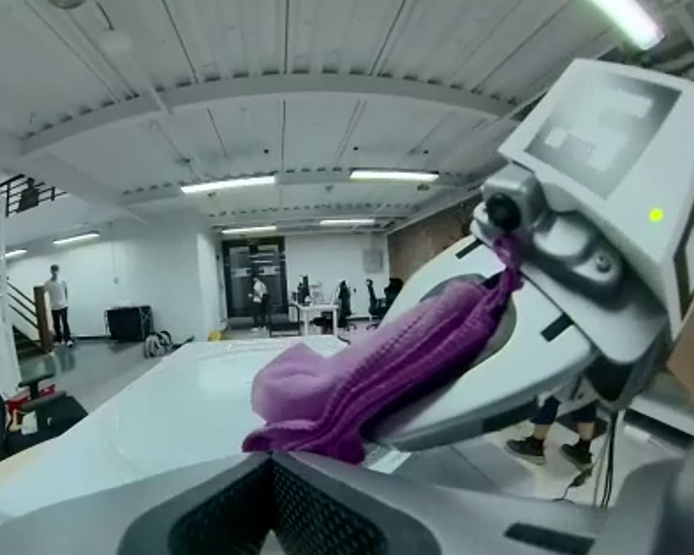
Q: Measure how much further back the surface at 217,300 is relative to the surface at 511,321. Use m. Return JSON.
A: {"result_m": 4.80}
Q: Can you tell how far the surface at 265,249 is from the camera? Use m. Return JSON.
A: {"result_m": 5.06}
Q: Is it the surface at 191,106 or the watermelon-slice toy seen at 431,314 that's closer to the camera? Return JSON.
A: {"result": null}
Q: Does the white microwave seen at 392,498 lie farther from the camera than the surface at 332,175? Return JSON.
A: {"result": null}
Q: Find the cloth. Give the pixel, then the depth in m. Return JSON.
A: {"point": [363, 377], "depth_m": 0.12}
